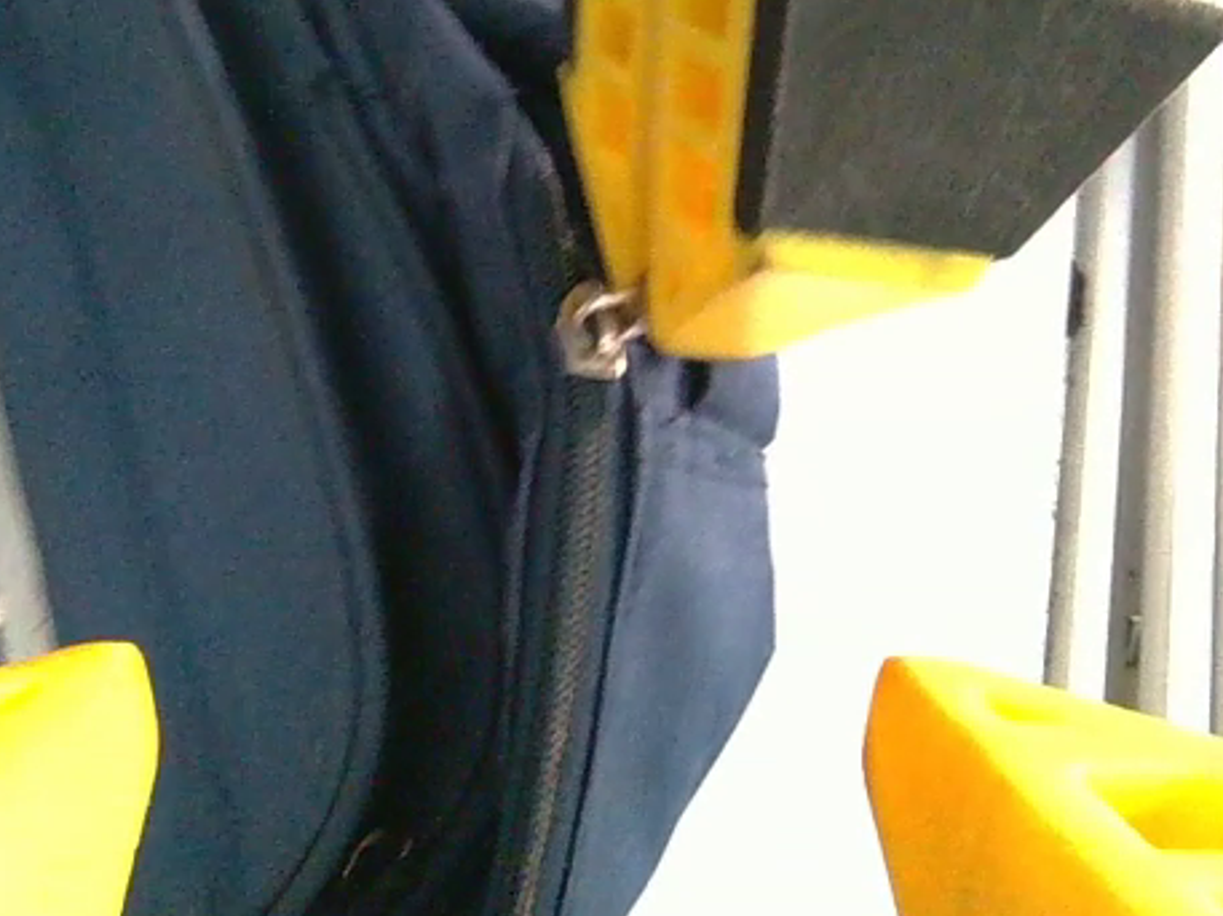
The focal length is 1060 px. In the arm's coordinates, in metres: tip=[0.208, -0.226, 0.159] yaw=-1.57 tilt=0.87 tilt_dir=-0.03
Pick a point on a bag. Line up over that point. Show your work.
Bag: at (124, 218)
Going straight down, the gripper lands at: (497, 734)
Offset right in the picture ≈ -0.066 m
Offset up in the picture ≈ 0.086 m
Picture right, in the arm's axes = (cos(yaw), sin(yaw)) = (cos(-1.57), sin(-1.57)) = (0.001, -1.000)
Picture up, in the arm's axes = (-sin(yaw), cos(yaw)) = (1.000, 0.001)
Move = offset right × picture right + offset up × picture up = -0.066 × (0.001, -1.000) + 0.086 × (1.000, 0.001) = (0.086, 0.066) m
Target = tip + move = (0.208, -0.226) + (0.086, 0.066) = (0.294, -0.160) m
Length of the move = √(0.086² + 0.066²) = 0.108 m
Lined up already (within 0.02 m)? 0.108 ≥ 0.02, so no
